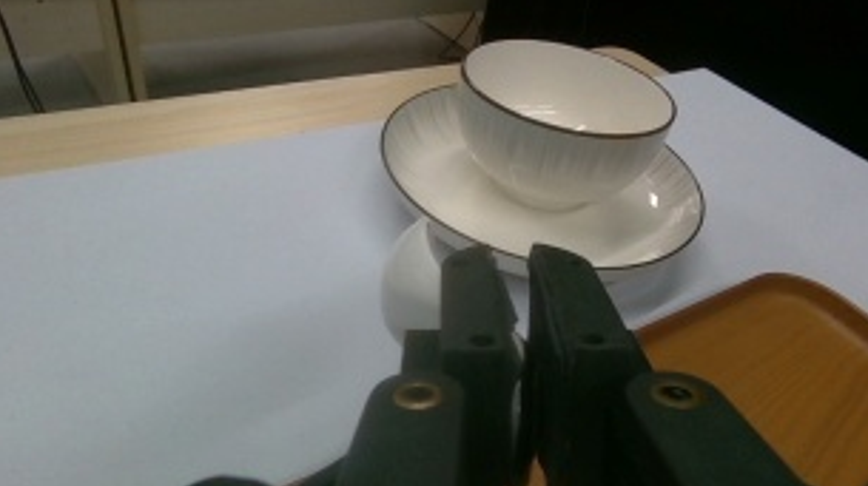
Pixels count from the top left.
How much jaw opening does the bowl at column 601, row 137 require, in centimeters? Format: JSON
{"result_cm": 11.2}

Give the depth of the plate relative to the camera. Give it in centimeters. Format: JSON
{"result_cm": 34.0}

How much is the distance from the bowl at column 601, row 137 to the plate at column 630, row 231, in centimeters? Format: JSON
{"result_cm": 7.8}

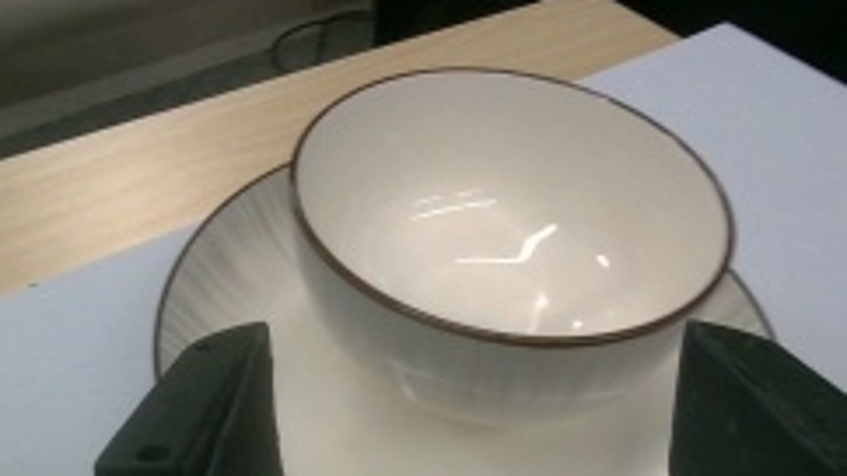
Give the depth of the bowl relative to the camera. Give it in centimeters. Format: JSON
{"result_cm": 24.3}

